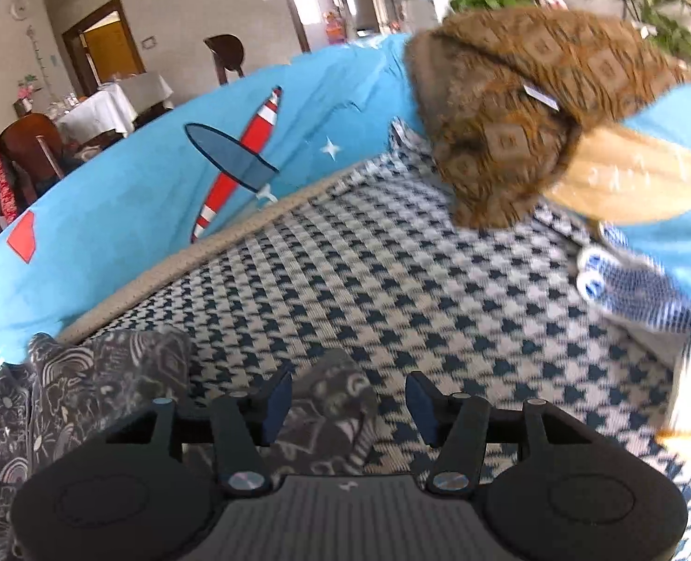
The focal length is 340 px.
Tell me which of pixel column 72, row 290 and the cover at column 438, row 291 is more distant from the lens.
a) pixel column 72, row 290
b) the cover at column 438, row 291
a) pixel column 72, row 290
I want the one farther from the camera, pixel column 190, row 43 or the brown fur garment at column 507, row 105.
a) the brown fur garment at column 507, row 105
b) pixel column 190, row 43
b) pixel column 190, row 43
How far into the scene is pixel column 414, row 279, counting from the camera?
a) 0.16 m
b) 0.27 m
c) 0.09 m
b) 0.27 m
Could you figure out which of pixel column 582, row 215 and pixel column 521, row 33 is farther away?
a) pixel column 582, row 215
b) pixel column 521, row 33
a) pixel column 582, row 215
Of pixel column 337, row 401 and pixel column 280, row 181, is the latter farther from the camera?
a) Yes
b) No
a) Yes
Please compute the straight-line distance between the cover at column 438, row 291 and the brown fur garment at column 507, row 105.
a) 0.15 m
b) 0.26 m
a) 0.15 m
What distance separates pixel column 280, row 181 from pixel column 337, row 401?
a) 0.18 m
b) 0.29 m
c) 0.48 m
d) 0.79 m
b) 0.29 m
